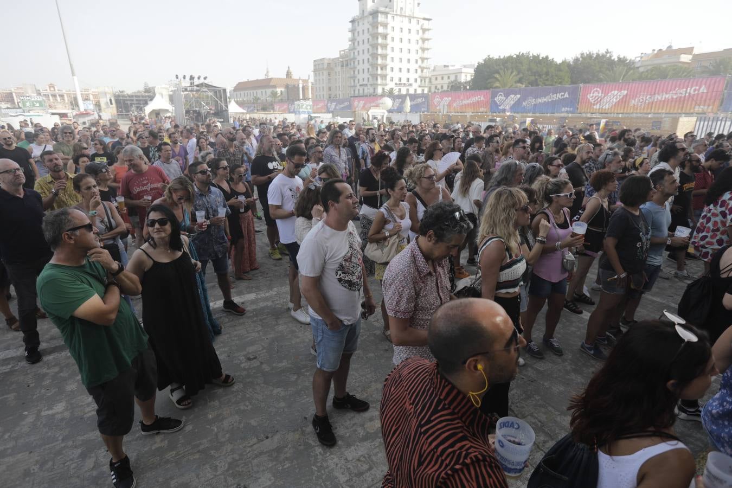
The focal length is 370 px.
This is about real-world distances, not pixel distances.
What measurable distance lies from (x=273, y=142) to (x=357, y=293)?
6177 mm

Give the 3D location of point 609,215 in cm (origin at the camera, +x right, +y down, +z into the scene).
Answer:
(313, -37, 472)

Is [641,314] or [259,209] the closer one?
[641,314]

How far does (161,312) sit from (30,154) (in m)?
7.43

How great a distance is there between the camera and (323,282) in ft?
9.11

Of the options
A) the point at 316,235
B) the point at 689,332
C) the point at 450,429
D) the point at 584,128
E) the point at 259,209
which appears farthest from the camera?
the point at 584,128

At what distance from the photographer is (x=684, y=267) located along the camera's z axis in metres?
6.25

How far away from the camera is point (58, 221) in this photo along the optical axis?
2.29 metres

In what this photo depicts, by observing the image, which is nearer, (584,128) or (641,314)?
(641,314)

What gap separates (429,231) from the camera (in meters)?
2.20

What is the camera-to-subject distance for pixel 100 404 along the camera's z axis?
2.51 m

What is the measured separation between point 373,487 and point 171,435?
175 cm

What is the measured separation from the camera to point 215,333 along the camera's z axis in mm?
4426

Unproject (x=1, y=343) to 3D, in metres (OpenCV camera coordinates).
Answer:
(-4.30, 1.18, 4.35)

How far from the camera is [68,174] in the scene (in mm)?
5027

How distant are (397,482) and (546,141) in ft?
54.7

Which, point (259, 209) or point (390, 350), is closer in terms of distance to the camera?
point (390, 350)

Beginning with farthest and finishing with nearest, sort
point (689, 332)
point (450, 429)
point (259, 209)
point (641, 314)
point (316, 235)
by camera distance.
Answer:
point (259, 209) > point (641, 314) > point (316, 235) > point (689, 332) > point (450, 429)

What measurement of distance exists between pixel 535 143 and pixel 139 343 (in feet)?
29.2

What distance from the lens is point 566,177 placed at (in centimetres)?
571

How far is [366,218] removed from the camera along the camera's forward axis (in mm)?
5113

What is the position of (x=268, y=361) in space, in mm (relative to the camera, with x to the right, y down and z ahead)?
(-1060, 1285, 4008)

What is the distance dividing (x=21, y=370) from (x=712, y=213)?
7.80 m
